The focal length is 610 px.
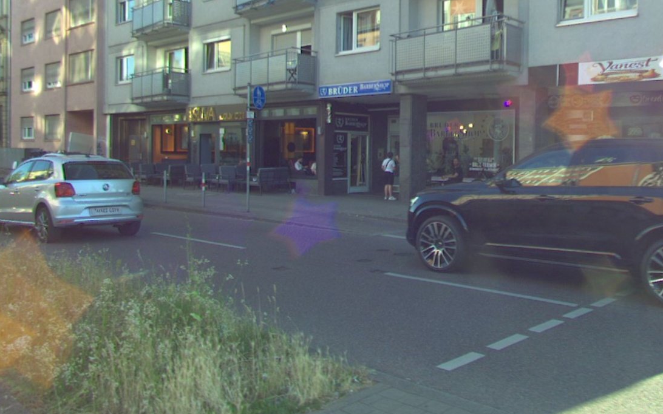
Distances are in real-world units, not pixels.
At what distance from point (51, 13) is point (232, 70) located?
59.3ft

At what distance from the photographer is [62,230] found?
1012 centimetres

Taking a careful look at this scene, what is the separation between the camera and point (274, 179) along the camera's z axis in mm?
20735

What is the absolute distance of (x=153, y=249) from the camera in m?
10.1

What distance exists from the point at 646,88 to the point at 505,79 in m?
3.65

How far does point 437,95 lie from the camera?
17.4 meters

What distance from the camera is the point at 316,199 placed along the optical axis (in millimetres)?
19148

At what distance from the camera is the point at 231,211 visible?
16.4 metres

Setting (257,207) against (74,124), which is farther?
(74,124)

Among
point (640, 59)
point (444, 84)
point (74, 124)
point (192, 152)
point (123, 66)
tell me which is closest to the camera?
point (640, 59)

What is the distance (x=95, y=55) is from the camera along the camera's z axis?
3003 cm

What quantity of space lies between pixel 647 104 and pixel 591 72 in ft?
10.4

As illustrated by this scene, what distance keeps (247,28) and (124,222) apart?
1332cm

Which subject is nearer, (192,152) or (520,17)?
(520,17)

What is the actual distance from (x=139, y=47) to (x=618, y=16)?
21336 mm

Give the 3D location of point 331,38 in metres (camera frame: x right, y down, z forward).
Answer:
(-0.01, -5.21, 18.93)

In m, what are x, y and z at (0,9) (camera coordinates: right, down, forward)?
(-21.18, -12.40, 39.53)

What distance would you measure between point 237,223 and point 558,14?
8.99 meters

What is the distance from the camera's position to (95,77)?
1185 inches

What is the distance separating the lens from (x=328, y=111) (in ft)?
63.6

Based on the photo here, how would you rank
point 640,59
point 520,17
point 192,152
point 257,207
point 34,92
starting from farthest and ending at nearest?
point 34,92, point 192,152, point 257,207, point 520,17, point 640,59

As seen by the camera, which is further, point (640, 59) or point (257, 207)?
point (257, 207)

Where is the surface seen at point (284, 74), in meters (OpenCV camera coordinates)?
(-1.49, -4.10, 19.10)
